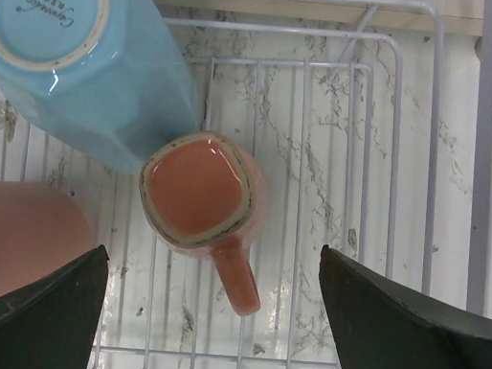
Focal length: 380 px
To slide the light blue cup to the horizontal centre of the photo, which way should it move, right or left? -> right
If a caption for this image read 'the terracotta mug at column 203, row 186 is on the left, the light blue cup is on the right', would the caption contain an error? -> yes
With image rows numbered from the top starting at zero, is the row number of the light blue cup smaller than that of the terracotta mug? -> yes
